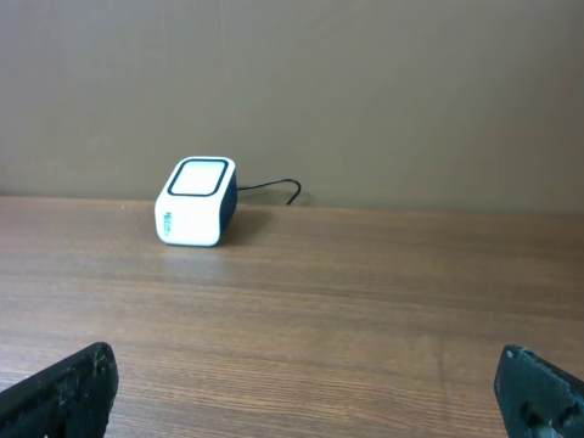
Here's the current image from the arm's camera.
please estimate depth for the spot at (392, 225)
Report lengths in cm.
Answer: 55.9 cm
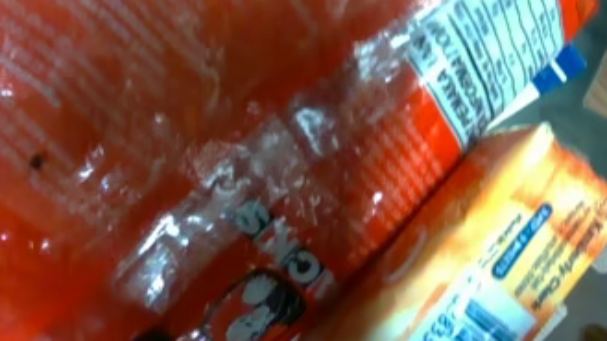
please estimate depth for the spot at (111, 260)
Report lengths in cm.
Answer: 9.2 cm
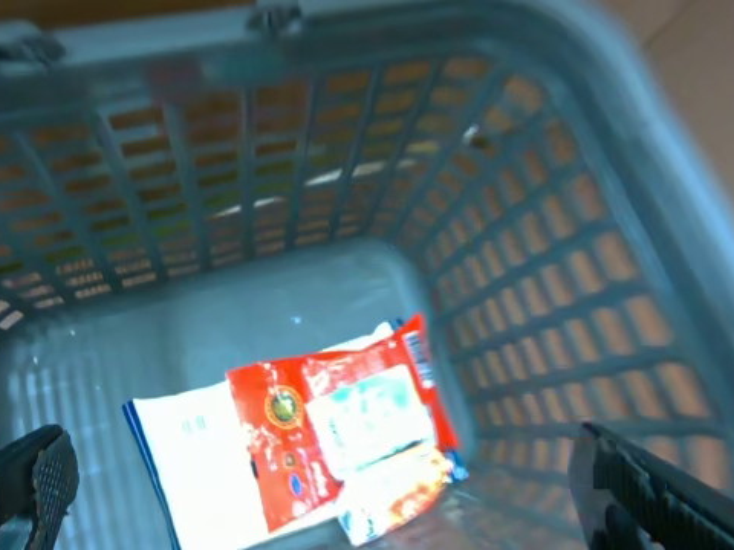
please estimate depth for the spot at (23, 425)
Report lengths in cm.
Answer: 35.0 cm
